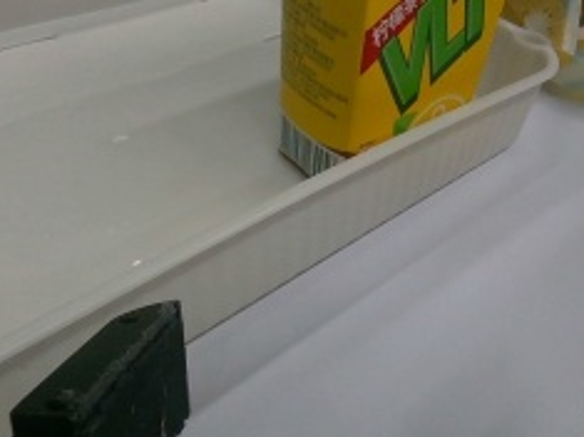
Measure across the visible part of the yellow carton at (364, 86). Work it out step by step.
Real span ≈ 7.3 cm
Edges: (282, 86), (475, 86)
Apparent span = 475 - 282 = 193 px
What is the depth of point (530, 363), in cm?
17.0
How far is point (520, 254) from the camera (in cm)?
20.1
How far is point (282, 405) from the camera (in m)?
0.153
